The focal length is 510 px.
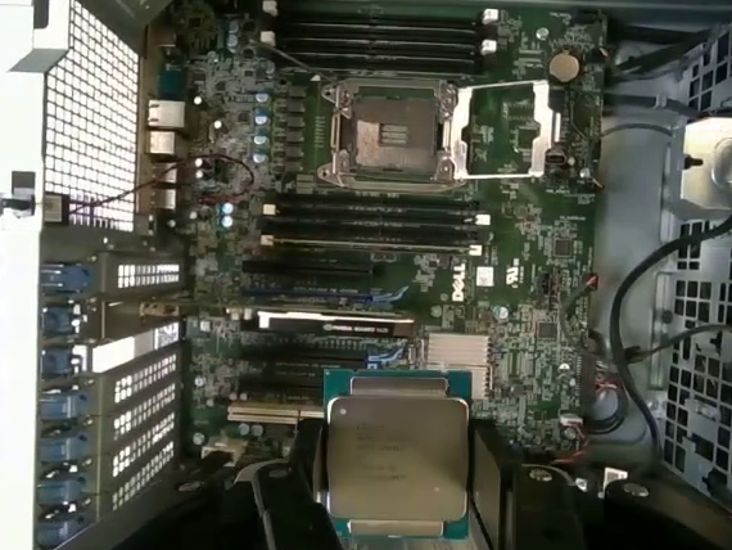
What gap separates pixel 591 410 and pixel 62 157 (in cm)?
36.3

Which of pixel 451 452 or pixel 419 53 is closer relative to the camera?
pixel 451 452

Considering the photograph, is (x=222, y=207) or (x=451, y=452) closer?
(x=451, y=452)

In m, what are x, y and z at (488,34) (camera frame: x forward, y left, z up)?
(0.340, -0.082, 0.161)

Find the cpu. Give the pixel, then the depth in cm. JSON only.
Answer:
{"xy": [396, 459], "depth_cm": 15.5}

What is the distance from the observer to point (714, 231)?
0.971ft

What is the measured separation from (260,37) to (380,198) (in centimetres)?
14.0

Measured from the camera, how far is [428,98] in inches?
13.89

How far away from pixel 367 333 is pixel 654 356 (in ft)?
0.73

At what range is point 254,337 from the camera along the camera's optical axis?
0.36m

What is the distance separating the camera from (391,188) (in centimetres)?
35.4

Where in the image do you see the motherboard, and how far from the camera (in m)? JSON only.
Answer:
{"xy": [524, 291], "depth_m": 0.359}

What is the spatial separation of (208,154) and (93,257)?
0.429 feet

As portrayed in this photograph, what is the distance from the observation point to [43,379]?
23.2 centimetres

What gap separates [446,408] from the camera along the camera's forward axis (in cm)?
15.5

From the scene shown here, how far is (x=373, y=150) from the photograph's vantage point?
35.3 cm

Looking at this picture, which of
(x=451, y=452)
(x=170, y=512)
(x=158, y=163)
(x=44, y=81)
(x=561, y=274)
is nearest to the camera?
(x=170, y=512)

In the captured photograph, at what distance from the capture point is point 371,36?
0.35 meters

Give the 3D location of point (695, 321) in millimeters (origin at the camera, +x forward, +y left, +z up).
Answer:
(340, -221, -31)
